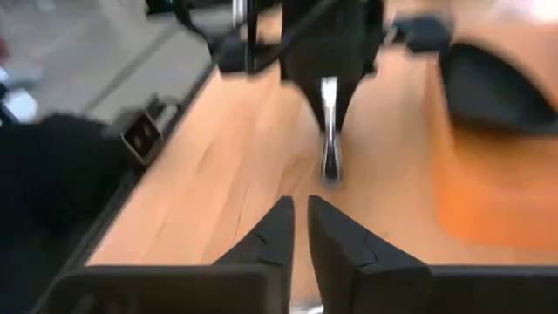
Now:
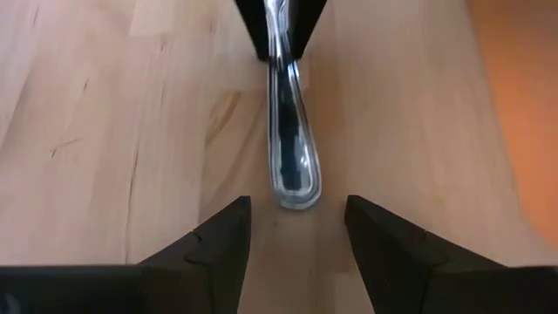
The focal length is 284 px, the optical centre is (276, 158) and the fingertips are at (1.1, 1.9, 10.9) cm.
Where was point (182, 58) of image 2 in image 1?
[277, 140]
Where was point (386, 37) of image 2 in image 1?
[385, 136]
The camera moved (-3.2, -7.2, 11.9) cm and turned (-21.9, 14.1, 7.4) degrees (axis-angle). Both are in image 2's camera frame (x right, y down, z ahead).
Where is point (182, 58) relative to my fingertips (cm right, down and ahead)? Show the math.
Match in image 1: (277, 140)
Lens distortion: small
Corrected for the turn = (277, 140) rotated by (21.9, -14.1, -7.4) degrees = (191, 24)
Disparity in y = 24 − 58 = -34 px
Pixels from centre = 24 − 158 = -134 px
Depth = (focal length × move down − pixels from centre × move ahead) ÷ disparity = (284 × (-7.2) − (-134) × 11.9) ÷ (-34) = (-2044.8 − (-1594.6)) ÷ (-34) = -450.2 ÷ (-34) = 13.2 cm
Right of the camera = (x − centre x) × depth ÷ focal length = (182 − 276) × 13.2 ÷ 284 = -4.4 cm
Down from the camera = (y − centre y) × depth ÷ focal length = (58 − 158) × 13.2 ÷ 284 = -4.6 cm
From the fingertips = (right, down, depth) − fingertips = (-4.4, -4.6, 13.2) − (1.1, 1.9, 10.9) = (-5.5, -6.5, 2.3) cm
Between the fingers? no
